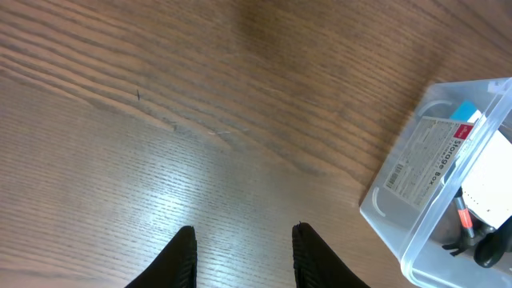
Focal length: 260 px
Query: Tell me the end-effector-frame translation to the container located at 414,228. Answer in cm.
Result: 12.6 cm to the right, 7.8 cm down and 8.5 cm forward
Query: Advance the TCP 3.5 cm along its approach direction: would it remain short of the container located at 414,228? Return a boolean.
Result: true
